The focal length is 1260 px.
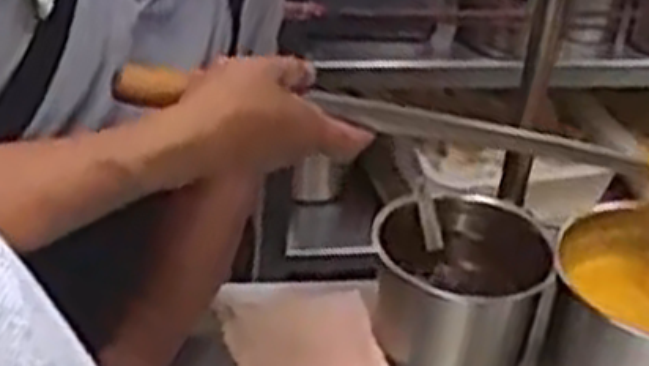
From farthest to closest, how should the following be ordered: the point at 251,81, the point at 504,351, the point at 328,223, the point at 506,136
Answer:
the point at 328,223, the point at 504,351, the point at 506,136, the point at 251,81

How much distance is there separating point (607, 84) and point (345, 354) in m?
0.918

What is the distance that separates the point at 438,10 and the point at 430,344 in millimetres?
782

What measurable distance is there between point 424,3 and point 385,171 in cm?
27.2

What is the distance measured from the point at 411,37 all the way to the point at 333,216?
36.6 centimetres

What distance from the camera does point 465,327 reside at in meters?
1.047

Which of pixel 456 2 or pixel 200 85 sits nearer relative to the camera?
pixel 200 85

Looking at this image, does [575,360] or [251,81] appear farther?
[575,360]

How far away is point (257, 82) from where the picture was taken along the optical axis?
799 mm

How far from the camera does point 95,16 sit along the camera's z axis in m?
0.863

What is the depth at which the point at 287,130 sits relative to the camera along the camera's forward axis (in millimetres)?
817

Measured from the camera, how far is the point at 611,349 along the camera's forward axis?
1.094m

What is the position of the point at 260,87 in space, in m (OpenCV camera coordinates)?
(-0.040, -0.060, 0.799)

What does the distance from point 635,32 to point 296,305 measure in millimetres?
909

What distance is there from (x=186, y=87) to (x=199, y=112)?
0.077 ft

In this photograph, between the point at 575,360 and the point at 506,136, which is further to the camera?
the point at 575,360

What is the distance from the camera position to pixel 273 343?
1.078m

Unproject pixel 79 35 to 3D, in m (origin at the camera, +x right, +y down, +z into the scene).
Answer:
(-0.163, -0.098, 0.864)

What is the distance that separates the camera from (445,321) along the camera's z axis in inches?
41.80

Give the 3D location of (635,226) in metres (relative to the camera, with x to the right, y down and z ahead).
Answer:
(0.292, 0.041, 1.168)

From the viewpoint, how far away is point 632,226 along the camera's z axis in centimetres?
116.8

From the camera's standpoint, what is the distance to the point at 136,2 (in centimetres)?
85.0

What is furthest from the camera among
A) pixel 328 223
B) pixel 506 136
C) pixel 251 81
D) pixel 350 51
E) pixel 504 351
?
pixel 328 223
